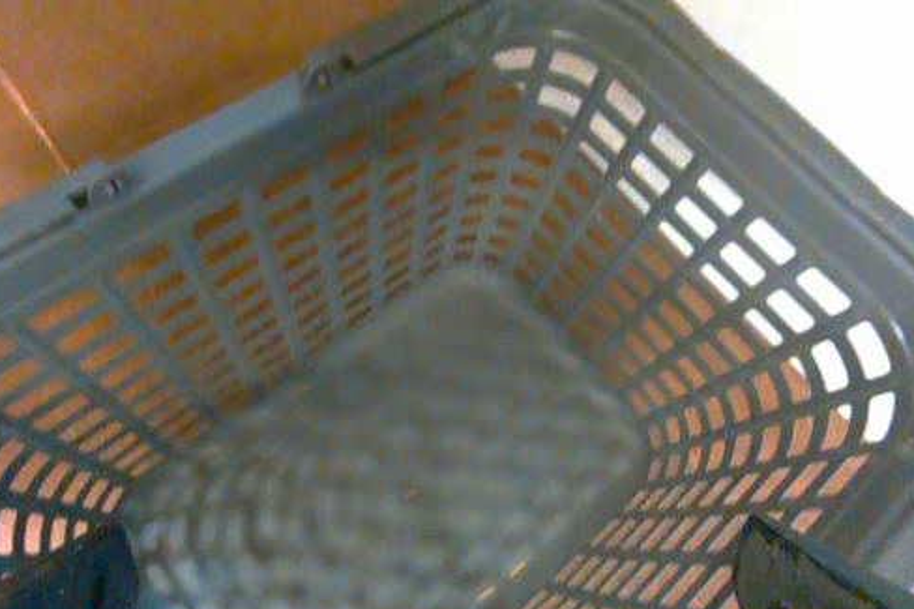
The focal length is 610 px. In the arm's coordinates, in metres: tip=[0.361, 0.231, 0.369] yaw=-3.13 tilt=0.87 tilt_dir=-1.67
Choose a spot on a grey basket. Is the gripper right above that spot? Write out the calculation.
Grey basket: at (145, 356)
Where the gripper would land: (368, 586)
Gap right in the picture: about -0.127 m
Gap up in the picture: about 0.108 m
Picture right, in the arm's axes = (cos(yaw), sin(yaw)) = (cos(-3.13), sin(-3.13)) = (-1.000, -0.012)
Picture up, in the arm's axes = (-sin(yaw), cos(yaw)) = (0.012, -1.000)
Move = gap right * picture right + gap up * picture up = -0.127 * (-1.000, -0.012) + 0.108 * (0.012, -1.000) = (0.128, -0.106) m
Goal = tip + move = (0.361, 0.231) + (0.128, -0.106) = (0.489, 0.125) m
Length of the move = sqrt(0.128^2 + (-0.106)^2) = 0.166 m
Lined up (within 0.02 m)? 0.166 >= 0.02, so no
